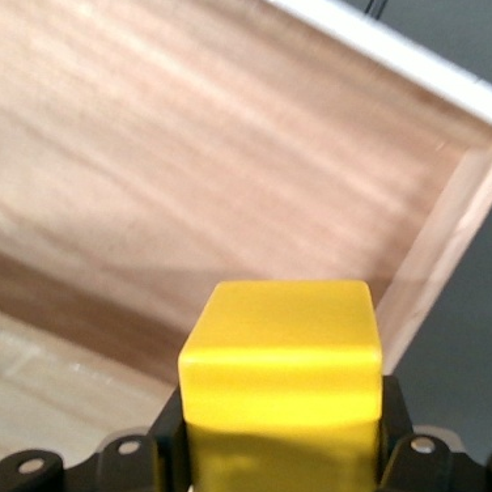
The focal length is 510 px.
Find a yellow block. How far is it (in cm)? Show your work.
Pixel: (280, 359)
Edge pixels: (183, 397), (380, 397)
Size in the image = 380 - 183 = 197 px
True size ≈ 4.9 cm
Depth = focal length · true size / size in the image = 510 · 4.9 / 197 = 12.7 cm
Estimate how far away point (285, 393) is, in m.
0.12
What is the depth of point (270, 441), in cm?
12.8
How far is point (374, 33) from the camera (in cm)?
18.8
